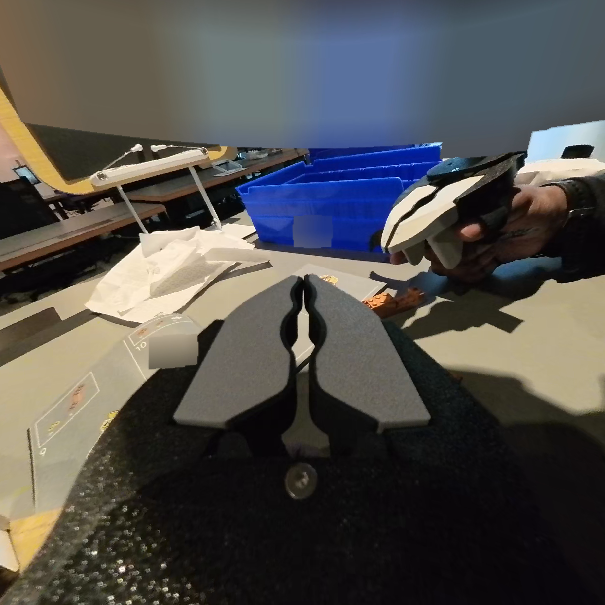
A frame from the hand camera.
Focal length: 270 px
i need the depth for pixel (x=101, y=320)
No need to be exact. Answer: about 37 cm
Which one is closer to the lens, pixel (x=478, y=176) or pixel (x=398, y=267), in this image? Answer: pixel (x=478, y=176)
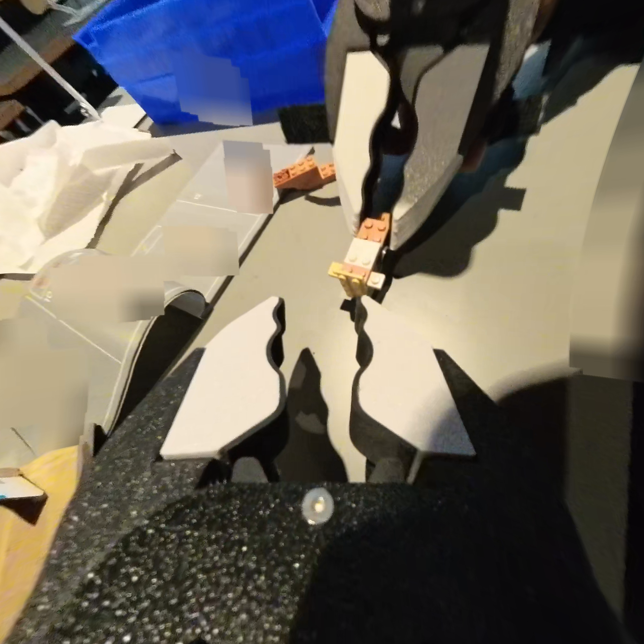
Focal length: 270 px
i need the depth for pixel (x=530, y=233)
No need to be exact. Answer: about 17 cm
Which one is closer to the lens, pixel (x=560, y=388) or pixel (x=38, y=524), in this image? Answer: pixel (x=560, y=388)
